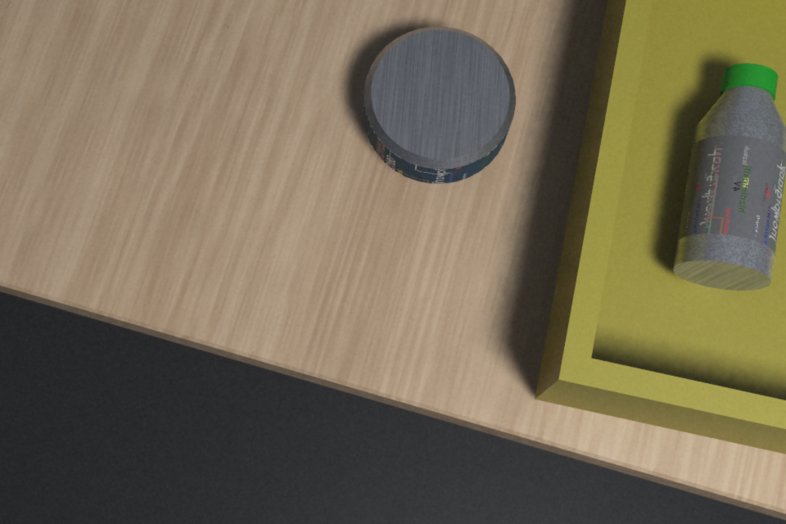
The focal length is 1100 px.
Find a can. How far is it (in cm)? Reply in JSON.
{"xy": [438, 105], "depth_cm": 61.0}
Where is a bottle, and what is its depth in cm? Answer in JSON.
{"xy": [734, 186], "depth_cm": 58.4}
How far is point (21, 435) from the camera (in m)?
1.297
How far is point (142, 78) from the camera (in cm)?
64.6
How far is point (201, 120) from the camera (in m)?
0.641
